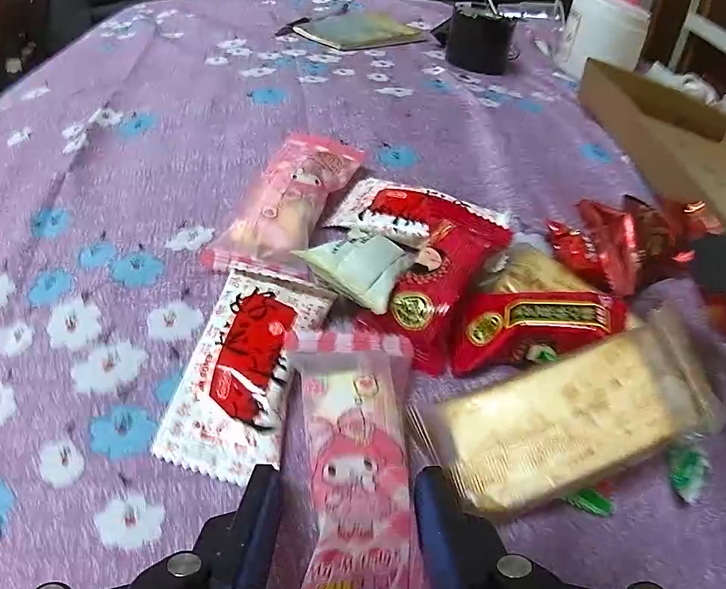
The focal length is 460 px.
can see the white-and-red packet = yes
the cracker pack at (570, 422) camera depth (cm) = 11.3
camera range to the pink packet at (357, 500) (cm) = 10.6
